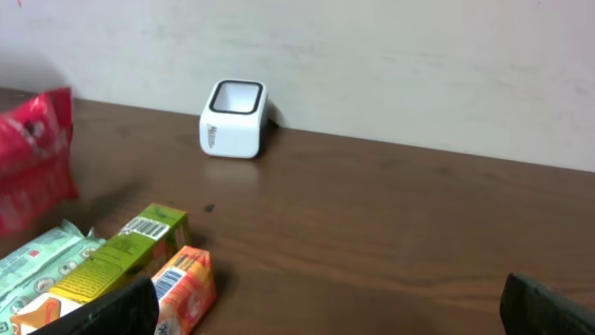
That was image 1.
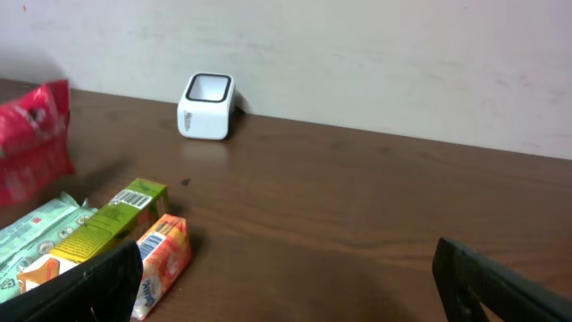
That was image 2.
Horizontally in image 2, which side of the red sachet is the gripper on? right
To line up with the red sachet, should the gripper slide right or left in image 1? left
